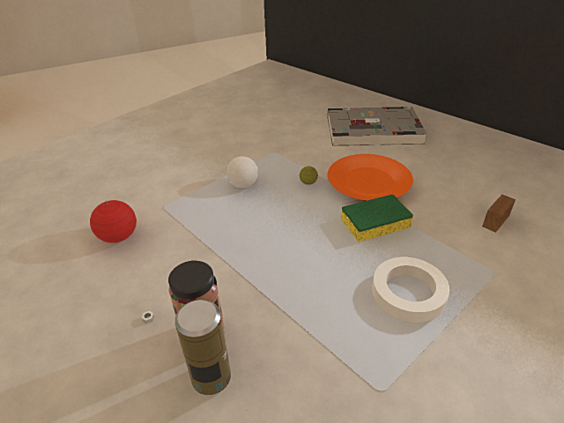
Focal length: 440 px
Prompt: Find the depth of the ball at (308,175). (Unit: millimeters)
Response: 913 mm.

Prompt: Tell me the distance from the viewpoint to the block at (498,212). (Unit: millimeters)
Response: 787 mm.

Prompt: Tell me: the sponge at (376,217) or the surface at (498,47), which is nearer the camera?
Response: The sponge at (376,217).

